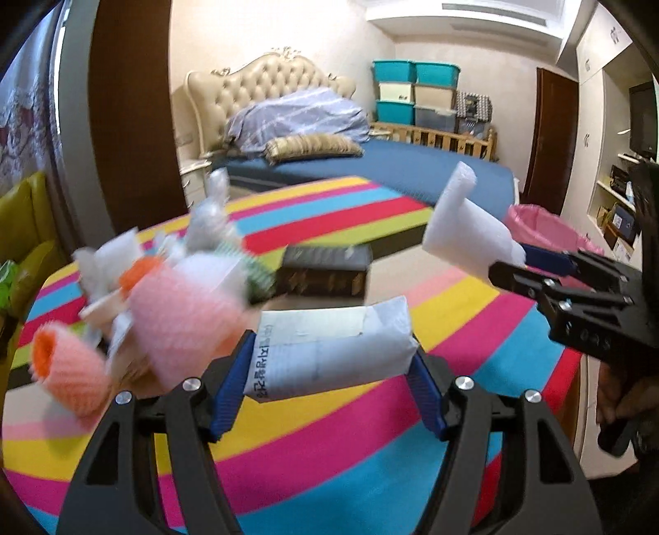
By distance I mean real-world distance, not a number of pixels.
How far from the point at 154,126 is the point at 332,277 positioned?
743 millimetres

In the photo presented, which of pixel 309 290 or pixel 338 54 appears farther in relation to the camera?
pixel 338 54

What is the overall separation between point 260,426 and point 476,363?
0.18m

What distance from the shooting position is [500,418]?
57mm

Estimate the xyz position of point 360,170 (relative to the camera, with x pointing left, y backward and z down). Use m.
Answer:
(-0.149, -1.158, -0.475)

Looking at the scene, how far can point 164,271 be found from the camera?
0.15m

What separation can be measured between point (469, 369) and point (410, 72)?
3588mm

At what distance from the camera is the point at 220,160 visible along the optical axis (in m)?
1.65

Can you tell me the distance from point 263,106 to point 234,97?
40.9 cm

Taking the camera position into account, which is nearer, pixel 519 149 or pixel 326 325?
pixel 326 325

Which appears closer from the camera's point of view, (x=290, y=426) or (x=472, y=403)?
(x=472, y=403)

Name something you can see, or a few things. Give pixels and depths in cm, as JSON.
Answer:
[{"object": "white paper packet", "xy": [330, 350], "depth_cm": 9.7}, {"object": "striped table", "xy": [330, 453], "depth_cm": 13.3}]

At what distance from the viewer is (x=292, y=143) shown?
1312 mm

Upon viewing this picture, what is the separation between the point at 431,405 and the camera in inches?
2.77

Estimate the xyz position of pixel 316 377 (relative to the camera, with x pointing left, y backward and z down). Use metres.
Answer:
(0.005, -0.093, 0.043)

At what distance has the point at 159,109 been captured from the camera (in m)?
0.52

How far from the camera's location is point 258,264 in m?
0.26

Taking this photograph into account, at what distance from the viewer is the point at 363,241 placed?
0.35m
